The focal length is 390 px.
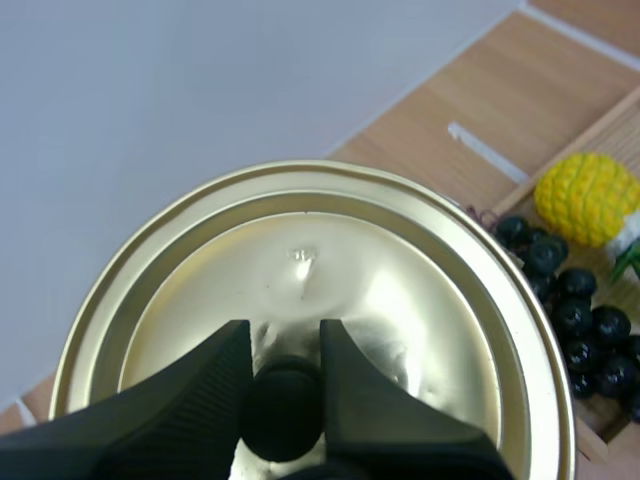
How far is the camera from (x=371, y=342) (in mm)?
136

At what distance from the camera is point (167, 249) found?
0.145 meters

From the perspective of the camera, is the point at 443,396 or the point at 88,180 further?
the point at 88,180

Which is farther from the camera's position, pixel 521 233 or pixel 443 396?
pixel 521 233

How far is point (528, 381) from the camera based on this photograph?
4.70 inches

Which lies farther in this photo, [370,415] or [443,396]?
[443,396]

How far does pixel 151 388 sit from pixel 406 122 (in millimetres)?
352

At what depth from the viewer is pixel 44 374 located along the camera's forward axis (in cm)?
33.4

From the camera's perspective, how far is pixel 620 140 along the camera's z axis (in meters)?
0.322

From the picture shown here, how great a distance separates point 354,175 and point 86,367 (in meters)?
0.117

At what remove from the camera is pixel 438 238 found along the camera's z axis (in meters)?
0.134

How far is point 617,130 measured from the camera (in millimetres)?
326

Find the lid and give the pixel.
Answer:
(320, 301)

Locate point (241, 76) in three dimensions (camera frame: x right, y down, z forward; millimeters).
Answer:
(-75, -143, 340)

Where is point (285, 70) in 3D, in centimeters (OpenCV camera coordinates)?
(-3.7, -15.1, 34.8)

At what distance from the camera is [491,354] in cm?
12.8

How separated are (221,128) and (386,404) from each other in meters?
0.330

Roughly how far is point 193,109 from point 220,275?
0.796ft
